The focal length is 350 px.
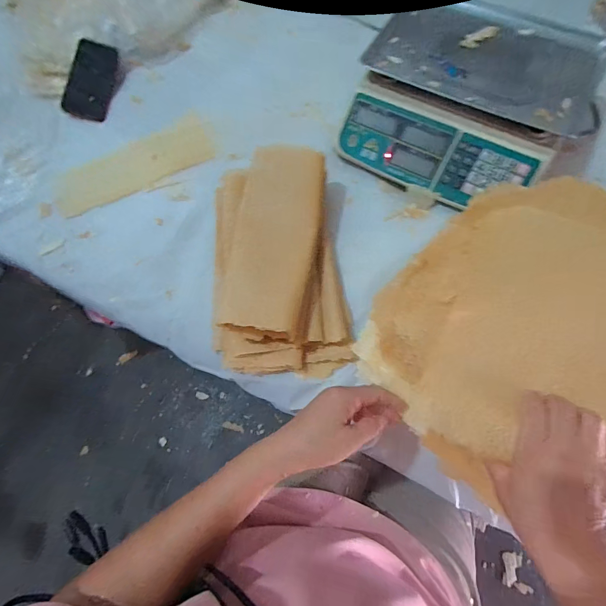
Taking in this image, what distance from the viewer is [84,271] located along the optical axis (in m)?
0.58

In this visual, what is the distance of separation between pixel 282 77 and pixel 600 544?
2.735ft

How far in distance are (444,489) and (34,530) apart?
1166 millimetres

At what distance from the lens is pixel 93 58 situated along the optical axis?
0.70m

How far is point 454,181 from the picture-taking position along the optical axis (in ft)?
1.81

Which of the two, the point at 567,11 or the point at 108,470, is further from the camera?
the point at 108,470

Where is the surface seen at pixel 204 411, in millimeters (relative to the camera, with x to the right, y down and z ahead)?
(-291, 322, 1051)

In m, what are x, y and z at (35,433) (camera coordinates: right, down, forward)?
(-0.766, 0.373, 1.012)

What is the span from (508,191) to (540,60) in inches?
9.91

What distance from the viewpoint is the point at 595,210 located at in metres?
0.42

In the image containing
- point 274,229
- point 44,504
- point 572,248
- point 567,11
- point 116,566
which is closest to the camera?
point 116,566

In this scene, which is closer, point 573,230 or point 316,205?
point 573,230

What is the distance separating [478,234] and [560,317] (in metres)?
0.13

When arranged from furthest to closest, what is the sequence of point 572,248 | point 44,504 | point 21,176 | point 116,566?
point 44,504 > point 21,176 > point 572,248 > point 116,566

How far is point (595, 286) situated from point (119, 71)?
0.88 m

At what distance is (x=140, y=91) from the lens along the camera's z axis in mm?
711

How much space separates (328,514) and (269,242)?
0.37 m

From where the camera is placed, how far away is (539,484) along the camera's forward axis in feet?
0.92

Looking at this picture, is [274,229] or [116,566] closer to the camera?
[116,566]

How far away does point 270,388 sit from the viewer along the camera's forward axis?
1.674 ft

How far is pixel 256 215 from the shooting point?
0.51 metres

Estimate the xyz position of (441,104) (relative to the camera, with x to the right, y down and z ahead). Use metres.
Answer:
(0.213, -0.306, 0.545)

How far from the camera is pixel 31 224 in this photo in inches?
23.06
